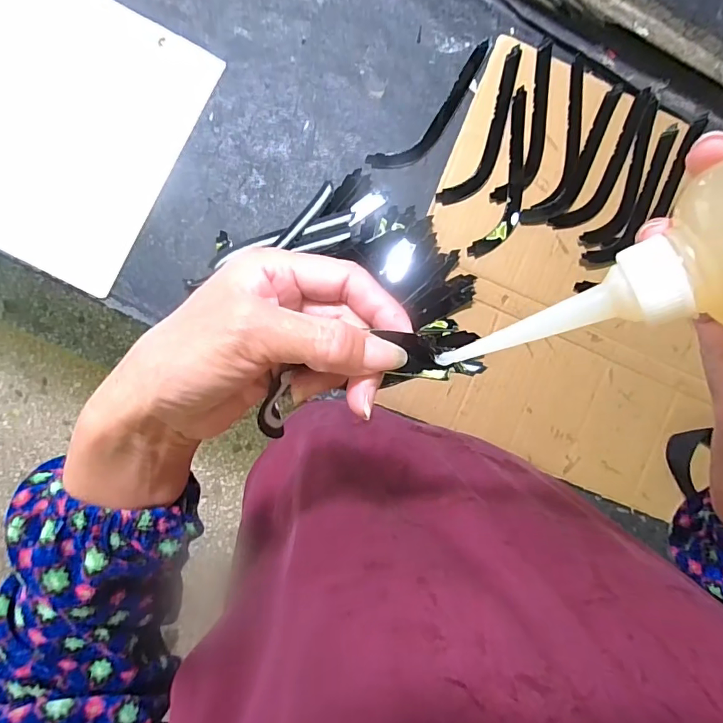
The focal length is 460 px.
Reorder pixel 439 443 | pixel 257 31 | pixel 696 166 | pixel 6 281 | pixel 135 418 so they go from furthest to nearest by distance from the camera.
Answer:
pixel 6 281 > pixel 257 31 > pixel 439 443 > pixel 135 418 > pixel 696 166

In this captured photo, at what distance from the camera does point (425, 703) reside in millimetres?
165

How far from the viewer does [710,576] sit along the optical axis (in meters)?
0.243

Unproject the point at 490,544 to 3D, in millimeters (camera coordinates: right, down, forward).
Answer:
(69, 98, 244)

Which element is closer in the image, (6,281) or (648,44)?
(648,44)

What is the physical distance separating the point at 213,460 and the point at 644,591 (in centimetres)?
128.1

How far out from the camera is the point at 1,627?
220 millimetres

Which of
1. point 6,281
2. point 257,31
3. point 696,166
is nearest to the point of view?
point 696,166

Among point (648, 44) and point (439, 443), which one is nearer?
point (439, 443)

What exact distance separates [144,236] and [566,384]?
1.814 feet

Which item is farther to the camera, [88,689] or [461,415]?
[461,415]

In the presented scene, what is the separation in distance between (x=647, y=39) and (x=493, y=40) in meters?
0.190

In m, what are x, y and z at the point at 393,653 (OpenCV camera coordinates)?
(0.013, 0.114, 0.179)

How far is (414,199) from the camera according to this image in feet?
1.844

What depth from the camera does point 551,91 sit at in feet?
1.892

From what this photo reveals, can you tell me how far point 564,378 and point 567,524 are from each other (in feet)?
1.107

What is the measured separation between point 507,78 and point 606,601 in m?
0.594

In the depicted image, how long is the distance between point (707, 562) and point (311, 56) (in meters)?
0.627

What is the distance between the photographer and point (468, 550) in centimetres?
23.9

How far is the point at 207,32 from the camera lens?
0.551 meters

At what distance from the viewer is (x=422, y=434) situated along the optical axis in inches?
14.98

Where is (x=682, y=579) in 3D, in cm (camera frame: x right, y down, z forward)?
(17.0, 11.6, 24.3)

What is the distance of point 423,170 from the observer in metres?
0.566
